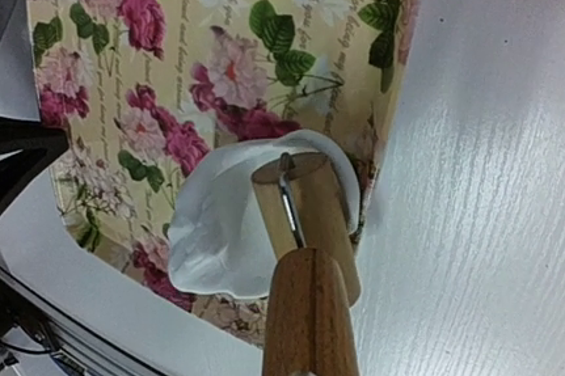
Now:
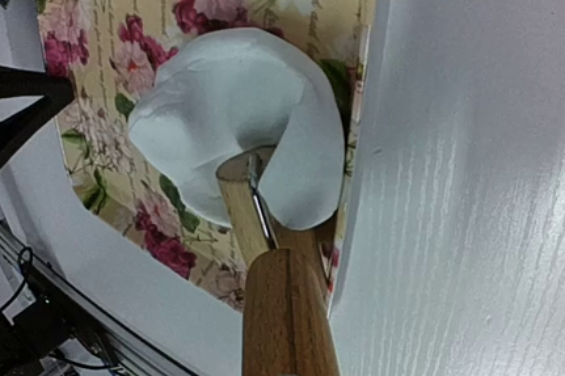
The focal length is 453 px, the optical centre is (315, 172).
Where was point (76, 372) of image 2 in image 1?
[15, 359]
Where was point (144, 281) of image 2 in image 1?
[88, 274]
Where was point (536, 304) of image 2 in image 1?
[399, 300]
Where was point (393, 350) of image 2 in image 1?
hidden
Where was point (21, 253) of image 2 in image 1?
out of view
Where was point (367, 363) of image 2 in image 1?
hidden
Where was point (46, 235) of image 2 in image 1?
out of view
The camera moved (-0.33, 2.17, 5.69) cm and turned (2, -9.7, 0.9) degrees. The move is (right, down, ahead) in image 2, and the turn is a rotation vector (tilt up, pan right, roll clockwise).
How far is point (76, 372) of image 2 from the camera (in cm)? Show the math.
Same point in image 1: (15, 359)
Lens distortion: too large to triangulate
Depth by eye: about 68.5 cm
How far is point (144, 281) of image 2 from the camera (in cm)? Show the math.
Same point in image 1: (88, 274)
Lens distortion: too large to triangulate
Depth by eye: about 33.1 cm
